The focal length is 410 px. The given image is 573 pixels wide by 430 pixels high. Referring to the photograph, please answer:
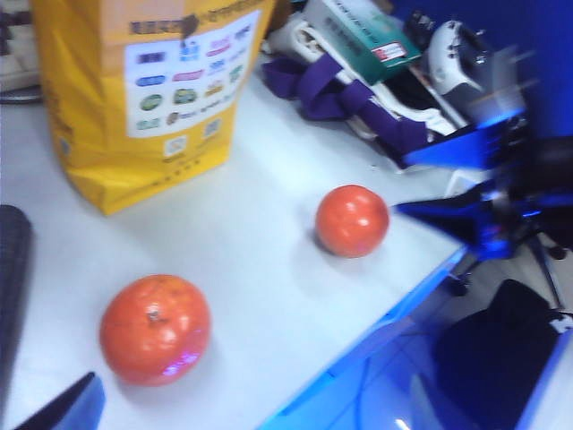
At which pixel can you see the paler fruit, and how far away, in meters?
[155, 329], 0.270 meters

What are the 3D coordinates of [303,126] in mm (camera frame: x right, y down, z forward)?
(12, -123, 558)

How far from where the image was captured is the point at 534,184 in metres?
0.317

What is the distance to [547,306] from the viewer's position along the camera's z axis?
1.111m

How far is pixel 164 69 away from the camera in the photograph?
276 millimetres

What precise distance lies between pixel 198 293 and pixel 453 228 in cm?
21.1

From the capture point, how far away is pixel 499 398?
1.032m

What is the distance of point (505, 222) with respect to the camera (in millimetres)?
294

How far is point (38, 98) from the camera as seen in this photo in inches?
17.13

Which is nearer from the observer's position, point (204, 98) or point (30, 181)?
point (204, 98)

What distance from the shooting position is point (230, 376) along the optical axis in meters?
0.336

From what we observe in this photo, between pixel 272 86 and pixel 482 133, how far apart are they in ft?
1.010

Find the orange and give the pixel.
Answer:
[352, 220]

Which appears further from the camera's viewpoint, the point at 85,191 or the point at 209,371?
the point at 85,191

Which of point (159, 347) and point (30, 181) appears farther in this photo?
point (30, 181)

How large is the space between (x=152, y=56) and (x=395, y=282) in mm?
324

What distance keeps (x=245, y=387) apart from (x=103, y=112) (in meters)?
0.237

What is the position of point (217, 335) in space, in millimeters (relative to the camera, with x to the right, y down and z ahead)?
(-67, 103, 352)

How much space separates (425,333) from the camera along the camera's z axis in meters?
1.329
